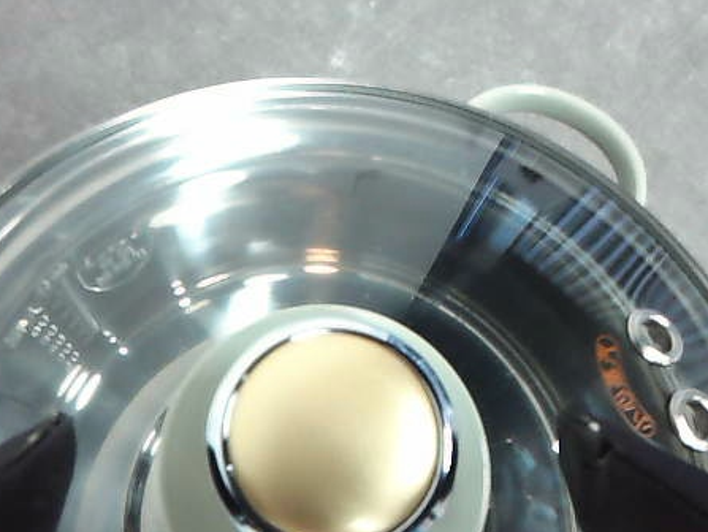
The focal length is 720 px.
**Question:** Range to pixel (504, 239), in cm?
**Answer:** 24 centimeters.

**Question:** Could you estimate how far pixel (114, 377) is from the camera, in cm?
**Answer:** 25 centimeters.

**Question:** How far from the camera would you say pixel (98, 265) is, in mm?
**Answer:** 221 millimeters.

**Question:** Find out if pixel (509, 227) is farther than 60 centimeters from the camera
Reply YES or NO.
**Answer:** NO.

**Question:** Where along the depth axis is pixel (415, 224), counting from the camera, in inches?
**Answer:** 10 inches.

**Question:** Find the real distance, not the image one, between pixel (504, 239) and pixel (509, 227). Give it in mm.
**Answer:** 5 millimeters.

